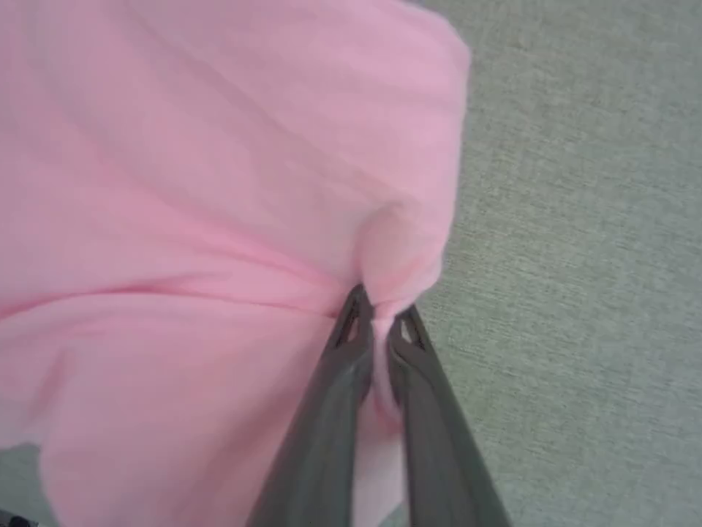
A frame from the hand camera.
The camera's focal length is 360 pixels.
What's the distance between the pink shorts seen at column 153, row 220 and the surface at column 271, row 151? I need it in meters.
0.042
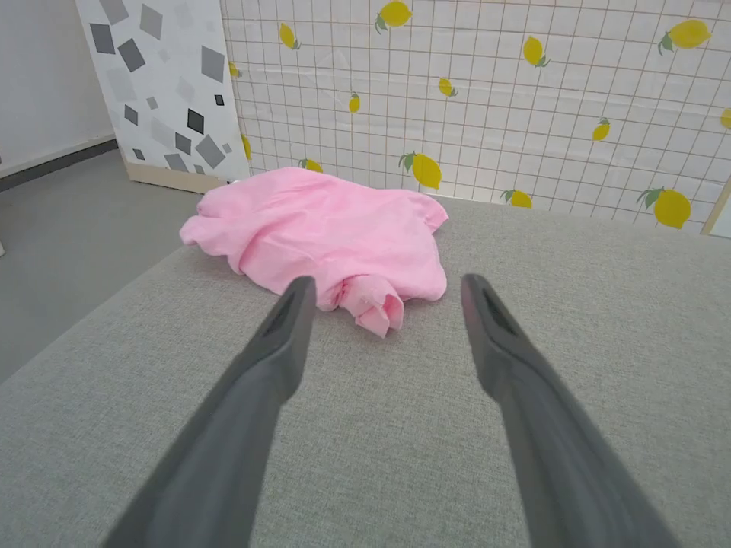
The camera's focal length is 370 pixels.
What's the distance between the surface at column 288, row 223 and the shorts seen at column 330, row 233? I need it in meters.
0.037
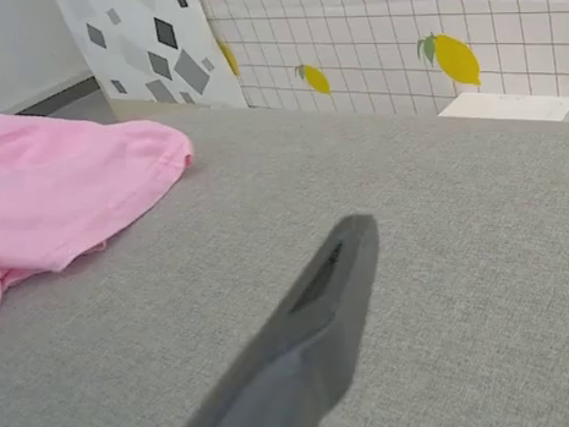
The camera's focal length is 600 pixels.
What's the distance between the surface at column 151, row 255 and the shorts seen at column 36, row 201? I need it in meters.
0.085
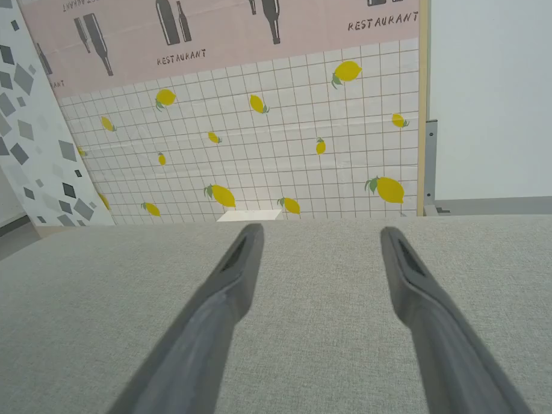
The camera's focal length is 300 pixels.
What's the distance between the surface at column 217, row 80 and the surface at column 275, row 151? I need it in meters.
0.272
